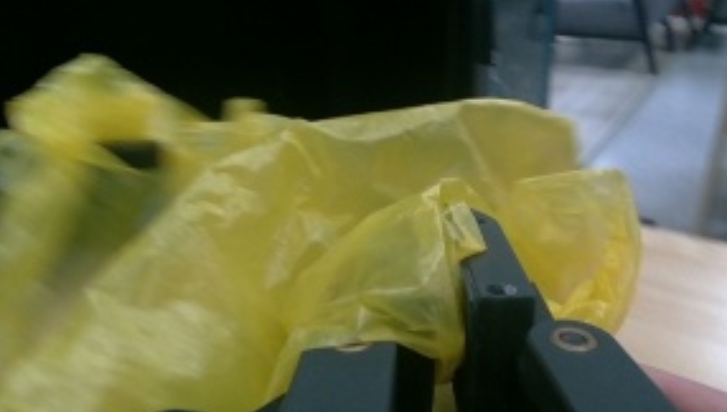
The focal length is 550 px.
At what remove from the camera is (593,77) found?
2.94m

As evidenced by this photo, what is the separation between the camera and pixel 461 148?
0.13m

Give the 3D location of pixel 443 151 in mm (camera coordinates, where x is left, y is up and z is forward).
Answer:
(-18, 12, 125)

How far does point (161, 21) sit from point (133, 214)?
0.90m

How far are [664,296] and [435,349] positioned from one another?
42.4 centimetres

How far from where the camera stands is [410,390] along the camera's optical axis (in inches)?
3.00

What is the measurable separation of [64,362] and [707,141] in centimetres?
252.9

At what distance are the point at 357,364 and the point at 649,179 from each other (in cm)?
212.0

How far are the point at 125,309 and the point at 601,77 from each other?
321.2 cm

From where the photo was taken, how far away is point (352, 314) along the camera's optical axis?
79 mm

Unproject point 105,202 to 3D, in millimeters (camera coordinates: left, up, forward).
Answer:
(44, 1, 95)

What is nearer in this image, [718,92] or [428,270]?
[428,270]

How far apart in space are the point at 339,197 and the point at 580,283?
0.06 meters

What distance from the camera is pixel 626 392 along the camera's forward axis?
0.06 m

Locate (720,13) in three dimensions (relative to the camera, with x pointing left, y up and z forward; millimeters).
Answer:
(-2062, 1108, 3110)

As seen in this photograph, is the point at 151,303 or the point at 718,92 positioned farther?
the point at 718,92

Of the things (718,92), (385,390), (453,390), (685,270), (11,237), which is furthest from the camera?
(718,92)

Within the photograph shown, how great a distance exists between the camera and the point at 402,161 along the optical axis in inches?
4.80

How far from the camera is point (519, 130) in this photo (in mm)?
131

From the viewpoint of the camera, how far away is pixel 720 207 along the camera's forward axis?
1.70 m

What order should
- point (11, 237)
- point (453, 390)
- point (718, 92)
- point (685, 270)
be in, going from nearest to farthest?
1. point (453, 390)
2. point (11, 237)
3. point (685, 270)
4. point (718, 92)

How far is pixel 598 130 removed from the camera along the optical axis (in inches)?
91.72

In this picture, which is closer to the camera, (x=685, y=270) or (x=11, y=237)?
(x=11, y=237)
